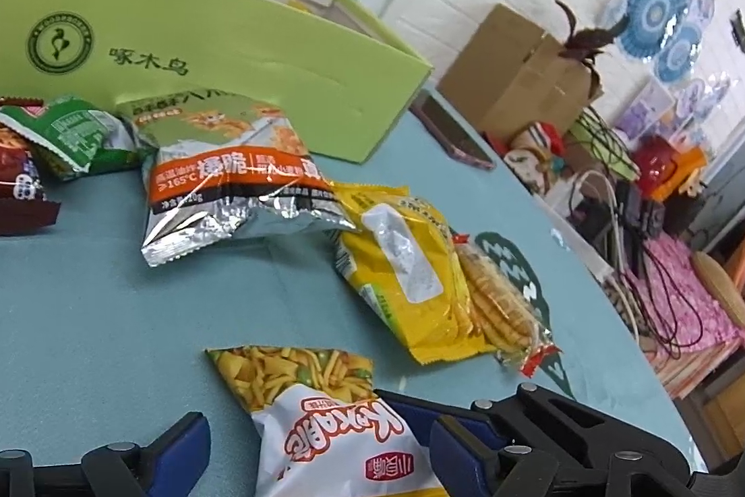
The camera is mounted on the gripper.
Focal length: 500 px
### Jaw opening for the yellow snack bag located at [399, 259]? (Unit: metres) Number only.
0.054

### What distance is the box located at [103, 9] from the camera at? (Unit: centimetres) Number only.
20.1

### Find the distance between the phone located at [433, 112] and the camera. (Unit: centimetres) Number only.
54.0

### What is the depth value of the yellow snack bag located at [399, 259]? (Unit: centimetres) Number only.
24.8

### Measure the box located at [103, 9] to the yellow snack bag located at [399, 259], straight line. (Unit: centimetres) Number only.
19.8

